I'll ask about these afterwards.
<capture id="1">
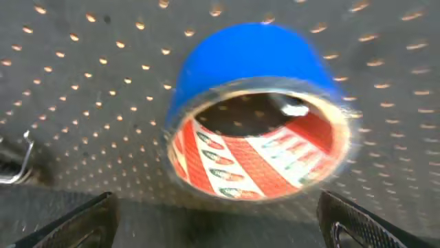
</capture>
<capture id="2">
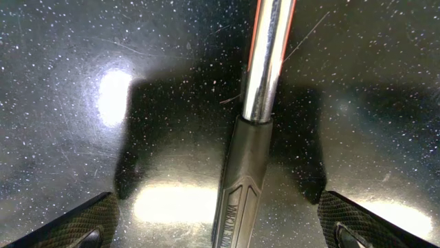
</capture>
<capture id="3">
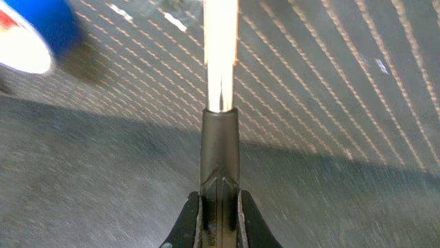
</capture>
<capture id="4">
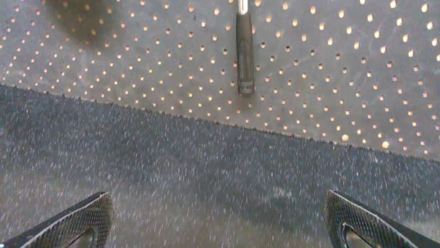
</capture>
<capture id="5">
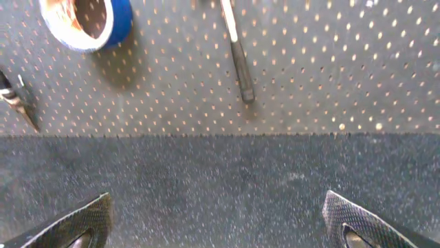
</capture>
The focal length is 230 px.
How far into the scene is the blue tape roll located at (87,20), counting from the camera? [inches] 12.4 inches.
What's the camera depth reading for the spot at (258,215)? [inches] 9.7 inches.
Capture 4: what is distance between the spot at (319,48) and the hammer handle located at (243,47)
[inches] 3.0 inches.
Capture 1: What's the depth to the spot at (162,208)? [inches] 11.3 inches.
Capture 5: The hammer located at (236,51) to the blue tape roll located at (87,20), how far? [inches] 8.4 inches.
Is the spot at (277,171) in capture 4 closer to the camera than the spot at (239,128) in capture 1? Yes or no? No.
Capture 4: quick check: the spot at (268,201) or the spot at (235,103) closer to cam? The spot at (268,201).
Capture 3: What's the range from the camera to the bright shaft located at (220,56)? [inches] 2.9 inches.
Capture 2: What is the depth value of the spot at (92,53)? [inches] 3.0 inches.
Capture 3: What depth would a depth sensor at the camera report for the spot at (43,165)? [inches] 14.3 inches.
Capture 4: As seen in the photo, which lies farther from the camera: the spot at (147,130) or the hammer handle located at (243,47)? The spot at (147,130).
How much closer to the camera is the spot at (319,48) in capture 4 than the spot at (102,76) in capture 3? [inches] 3.1 inches.
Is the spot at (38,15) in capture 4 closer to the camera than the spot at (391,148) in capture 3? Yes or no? Yes.
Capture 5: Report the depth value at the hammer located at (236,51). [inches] 11.9 inches.
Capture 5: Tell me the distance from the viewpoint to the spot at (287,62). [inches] 12.0 inches.
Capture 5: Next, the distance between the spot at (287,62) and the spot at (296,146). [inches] 4.8 inches.
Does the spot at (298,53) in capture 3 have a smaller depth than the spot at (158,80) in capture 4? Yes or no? Yes.
